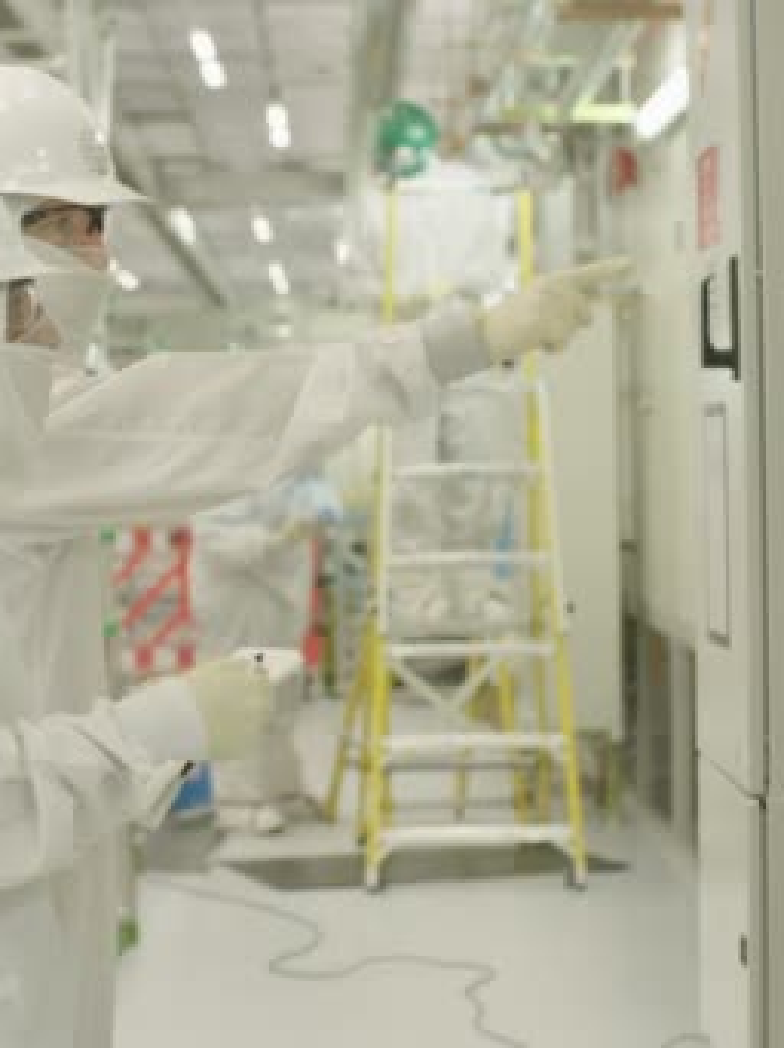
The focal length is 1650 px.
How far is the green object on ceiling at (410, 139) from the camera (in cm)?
587.9
